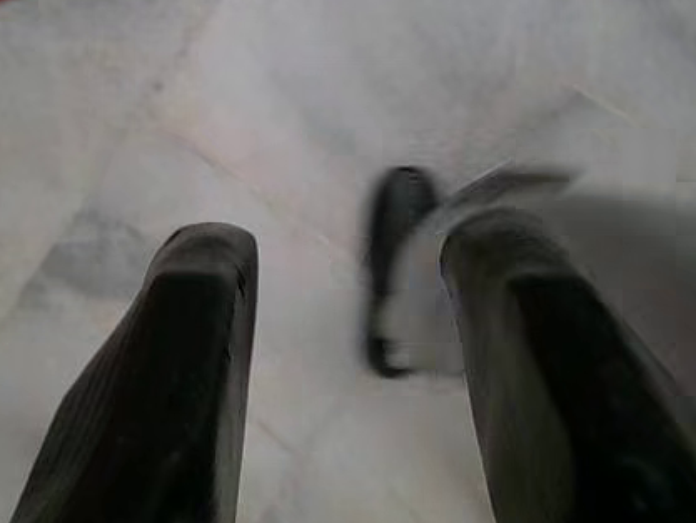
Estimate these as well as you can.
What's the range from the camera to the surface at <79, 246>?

Approximately 0.633 m.

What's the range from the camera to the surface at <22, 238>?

Approximately 0.630 m.

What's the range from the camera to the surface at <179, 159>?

Approximately 0.620 m.

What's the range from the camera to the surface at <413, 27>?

Approximately 0.604 m.

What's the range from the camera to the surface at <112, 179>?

Approximately 0.622 m.

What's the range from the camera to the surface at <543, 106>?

Approximately 0.620 m.

